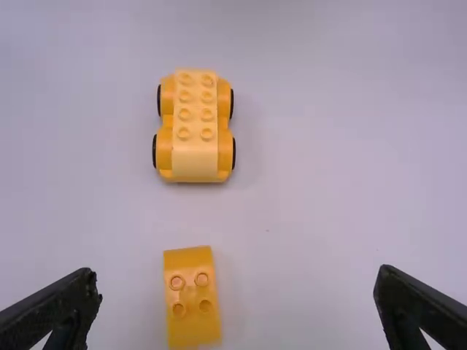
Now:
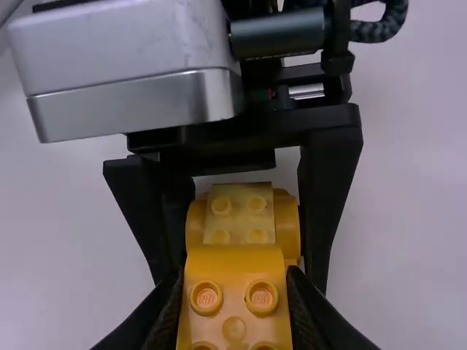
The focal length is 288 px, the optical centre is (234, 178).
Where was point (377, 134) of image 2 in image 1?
[281, 56]
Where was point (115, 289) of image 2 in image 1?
[97, 138]
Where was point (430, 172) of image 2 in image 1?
[308, 84]
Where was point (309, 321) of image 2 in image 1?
on the gripper
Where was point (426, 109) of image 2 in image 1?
[316, 43]
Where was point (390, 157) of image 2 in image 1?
[286, 71]
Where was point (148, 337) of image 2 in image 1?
on the gripper
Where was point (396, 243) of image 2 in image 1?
[279, 121]
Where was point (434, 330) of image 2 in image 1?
[289, 163]
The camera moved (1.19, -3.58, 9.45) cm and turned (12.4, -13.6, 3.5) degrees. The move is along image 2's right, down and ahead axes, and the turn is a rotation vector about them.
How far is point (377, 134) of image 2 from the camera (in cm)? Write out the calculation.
Same point in image 1: (281, 56)
Lens distortion: small
With the camera's turn undone = (281, 56) rotated by (-12.4, 13.6, -3.5) degrees = (344, 115)
Parallax in x = 344 − 377 = -33 px
Pixels from centre = 344 − 234 = 110 px
Depth = (focal length × move right − pixels from centre × move ahead) / parallax = (288 × 1.19 − 110 × 9.45) / (-33) = (342.72 − 1039.5) / (-33) = -696.78 / (-33) = 21.1 cm
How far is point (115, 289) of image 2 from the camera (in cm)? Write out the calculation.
Same point in image 1: (97, 138)
Lens distortion: small
With the camera's turn undone = (97, 138) rotated by (-12.4, 13.6, -3.5) degrees = (174, 207)
Parallax in y = 207 − 289 = -82 px
Pixels from centre = 207 − 178 = 29 px
Depth = (focal length × move down − pixels from centre × move ahead) / parallax = (288 × (-3.58) − 29 × 9.45) / (-82) = (-1031.04 − 274.05) / (-82) = -1305.09 / (-82) = 15.9 cm
